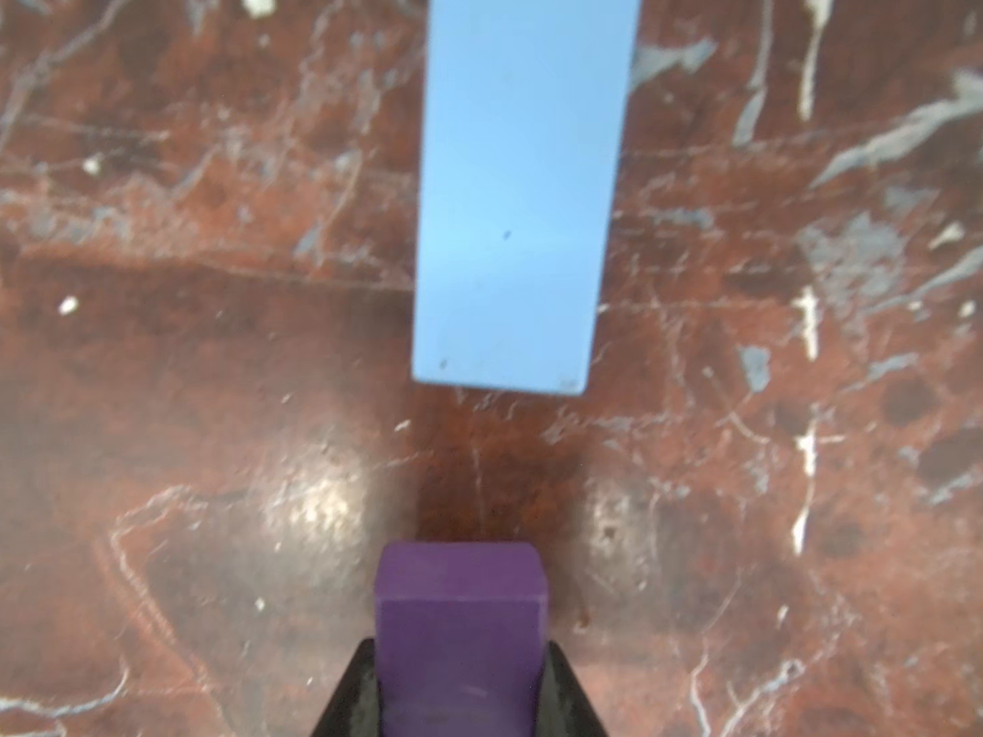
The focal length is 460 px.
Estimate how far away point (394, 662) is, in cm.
7.8
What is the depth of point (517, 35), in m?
0.063
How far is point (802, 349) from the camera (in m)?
0.086
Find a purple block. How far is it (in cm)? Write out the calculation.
Position in the image: (458, 594)
Edges: (376, 671), (541, 671)
Span in pixels = 541 - 376 = 165 px
Physical span: about 2.8 cm
Distance = focal length * physical span / span in pixels = 460 * 2.8 / 165 = 7.8 cm
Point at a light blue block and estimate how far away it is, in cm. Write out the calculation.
Position in the image: (530, 55)
Edges: (421, 182), (612, 194)
Span in pixels = sqrt((612 - 421)^2 + (194 - 182)^2) = 191 px
Physical span: about 2.8 cm
Distance = focal length * physical span / span in pixels = 460 * 2.8 / 191 = 6.7 cm
